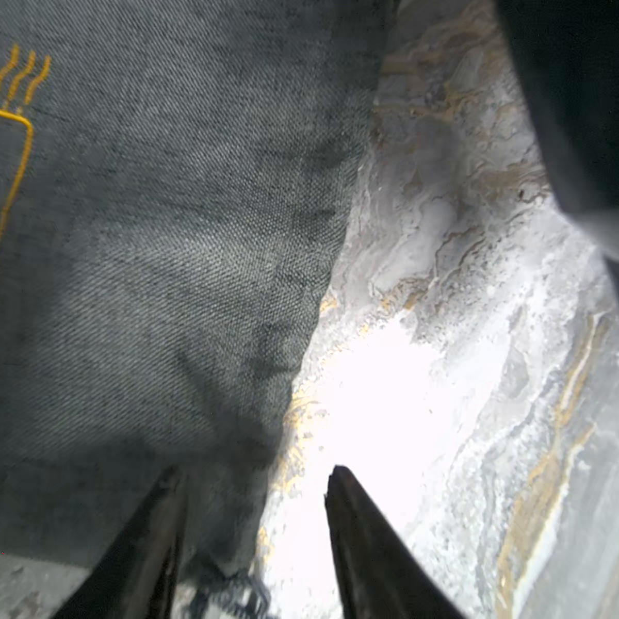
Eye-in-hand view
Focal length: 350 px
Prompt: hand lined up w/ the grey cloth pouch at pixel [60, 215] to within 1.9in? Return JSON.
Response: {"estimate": false}

